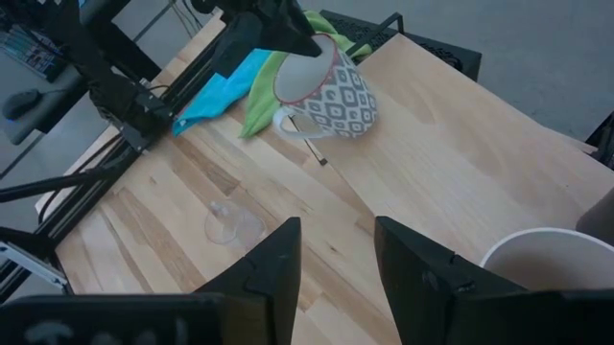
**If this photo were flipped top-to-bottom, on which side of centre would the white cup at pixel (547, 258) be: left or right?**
right

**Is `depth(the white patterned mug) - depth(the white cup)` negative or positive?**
positive

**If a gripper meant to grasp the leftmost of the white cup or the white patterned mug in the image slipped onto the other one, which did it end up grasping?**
the white cup

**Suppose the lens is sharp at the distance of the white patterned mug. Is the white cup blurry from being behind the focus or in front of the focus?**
in front of the focus

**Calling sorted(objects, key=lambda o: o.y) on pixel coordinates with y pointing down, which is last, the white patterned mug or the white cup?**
the white cup

